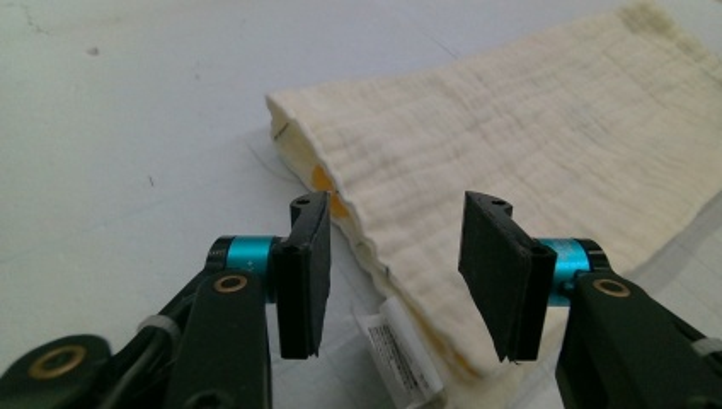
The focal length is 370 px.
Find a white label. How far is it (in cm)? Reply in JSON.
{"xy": [401, 350], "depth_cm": 12.1}
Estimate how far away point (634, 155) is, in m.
0.195
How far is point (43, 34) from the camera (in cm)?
19.6
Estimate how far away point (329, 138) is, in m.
0.154
